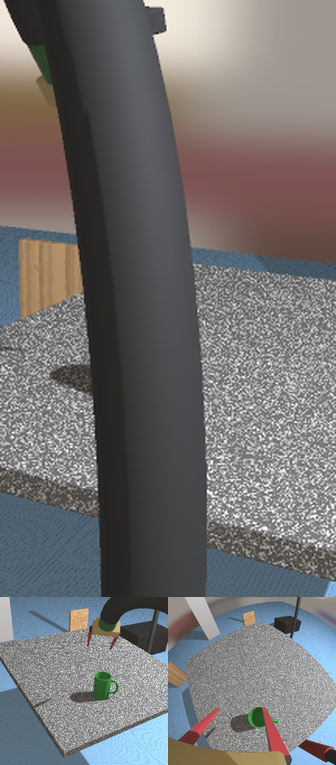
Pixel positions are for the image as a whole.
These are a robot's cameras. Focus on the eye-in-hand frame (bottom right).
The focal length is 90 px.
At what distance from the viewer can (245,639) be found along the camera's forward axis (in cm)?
63.8

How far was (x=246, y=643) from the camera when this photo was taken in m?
0.610

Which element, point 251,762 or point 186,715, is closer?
point 251,762

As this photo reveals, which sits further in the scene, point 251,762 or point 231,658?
point 231,658

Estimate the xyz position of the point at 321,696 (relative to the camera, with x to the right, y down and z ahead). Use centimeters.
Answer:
(37.6, 6.2, 37.5)

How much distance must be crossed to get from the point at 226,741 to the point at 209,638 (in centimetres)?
247.3

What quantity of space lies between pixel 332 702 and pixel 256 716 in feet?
1.448

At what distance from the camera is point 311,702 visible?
367 mm

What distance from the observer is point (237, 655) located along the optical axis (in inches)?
22.14

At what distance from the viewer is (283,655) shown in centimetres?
52.0

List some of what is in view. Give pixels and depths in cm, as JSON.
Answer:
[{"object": "mug", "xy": [258, 717], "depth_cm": 36.7}]

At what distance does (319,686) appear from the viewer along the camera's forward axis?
15.82 inches

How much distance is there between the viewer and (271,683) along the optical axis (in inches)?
17.35

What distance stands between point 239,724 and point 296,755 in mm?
1060

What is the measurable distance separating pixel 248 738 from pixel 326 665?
6.256 feet

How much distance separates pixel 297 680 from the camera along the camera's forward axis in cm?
43.2

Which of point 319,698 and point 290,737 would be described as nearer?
point 290,737

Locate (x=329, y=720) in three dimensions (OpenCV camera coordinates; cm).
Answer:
(118.7, 52.0, 88.3)
